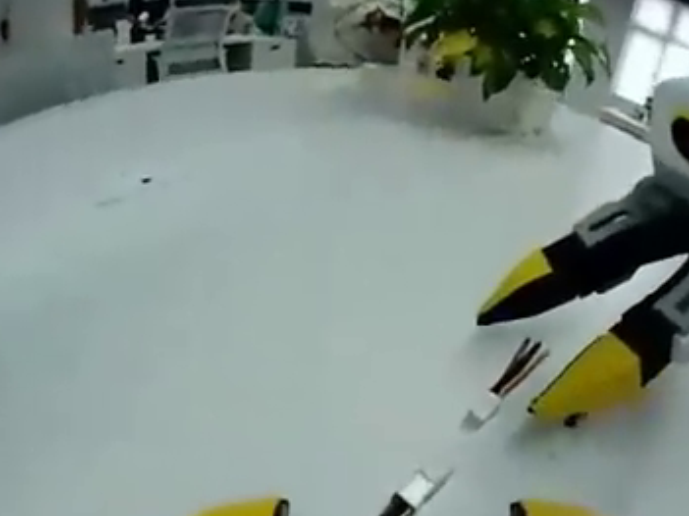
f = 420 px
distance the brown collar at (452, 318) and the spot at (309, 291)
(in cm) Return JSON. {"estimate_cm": null}
